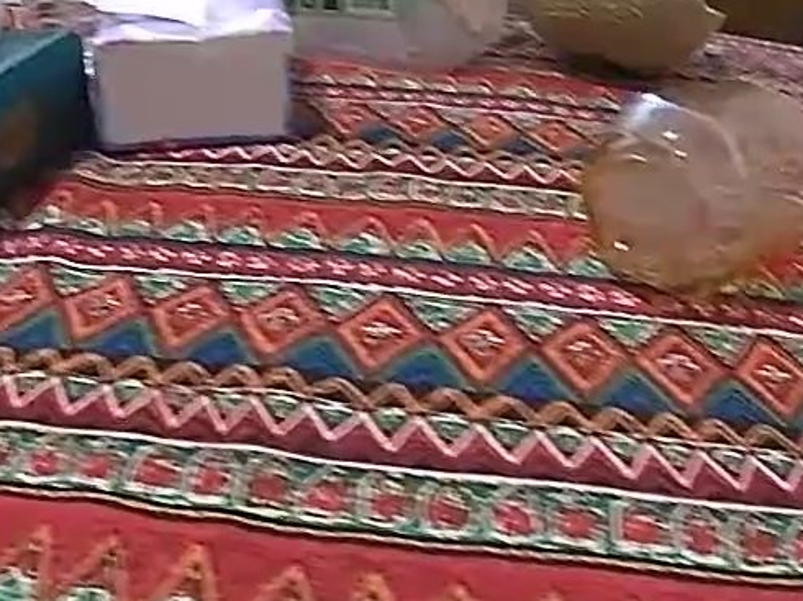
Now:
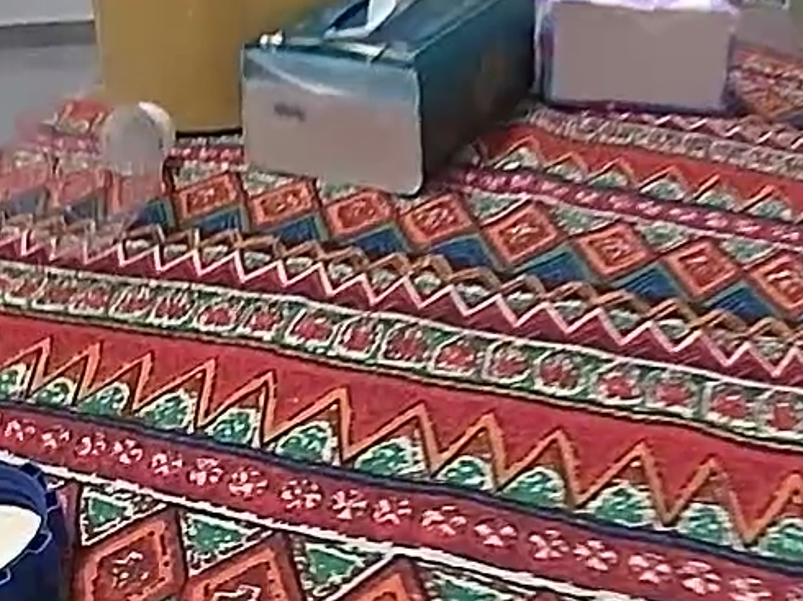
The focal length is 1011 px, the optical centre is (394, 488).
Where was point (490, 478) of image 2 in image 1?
out of view
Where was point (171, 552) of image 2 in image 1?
out of view
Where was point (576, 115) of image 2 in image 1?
[129, 160]
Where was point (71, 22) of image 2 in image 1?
out of view
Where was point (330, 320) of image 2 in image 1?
out of view
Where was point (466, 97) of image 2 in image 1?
out of view
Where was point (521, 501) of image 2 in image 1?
out of view
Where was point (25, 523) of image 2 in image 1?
out of view
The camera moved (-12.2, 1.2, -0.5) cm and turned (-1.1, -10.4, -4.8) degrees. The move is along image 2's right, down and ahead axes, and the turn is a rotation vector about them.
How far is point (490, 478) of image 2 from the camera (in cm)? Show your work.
Same point in image 1: out of view, so can't triangulate
Depth ≈ 28.6 cm
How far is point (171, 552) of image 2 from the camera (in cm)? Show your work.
Same point in image 1: out of view, so can't triangulate
Depth ≈ 26.8 cm
